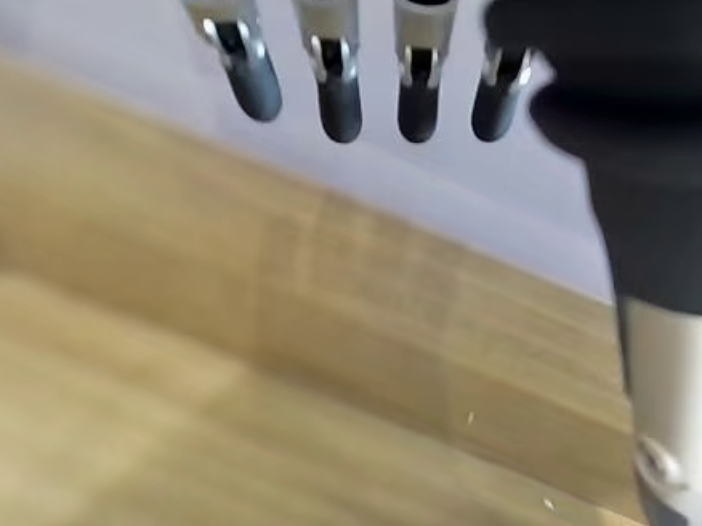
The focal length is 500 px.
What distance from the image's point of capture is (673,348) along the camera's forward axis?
0.06 meters

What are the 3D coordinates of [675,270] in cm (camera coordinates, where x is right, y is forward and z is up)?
(3.9, 5.8, -0.1)

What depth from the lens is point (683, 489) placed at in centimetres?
7.5

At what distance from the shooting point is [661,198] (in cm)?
5.4

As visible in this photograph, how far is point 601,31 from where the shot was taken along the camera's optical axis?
0.05 meters

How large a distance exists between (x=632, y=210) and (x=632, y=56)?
0.054ft

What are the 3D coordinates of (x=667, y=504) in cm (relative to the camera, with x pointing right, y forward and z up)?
(5.6, 7.9, -4.2)

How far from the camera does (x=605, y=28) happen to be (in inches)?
1.99

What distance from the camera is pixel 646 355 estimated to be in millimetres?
68

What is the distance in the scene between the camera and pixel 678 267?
0.190 ft

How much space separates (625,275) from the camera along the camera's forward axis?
0.06 m

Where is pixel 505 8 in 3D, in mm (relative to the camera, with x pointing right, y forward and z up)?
(17, 59, 28)

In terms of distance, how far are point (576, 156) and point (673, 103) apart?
0.01 metres

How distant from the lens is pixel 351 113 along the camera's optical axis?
0.18 m
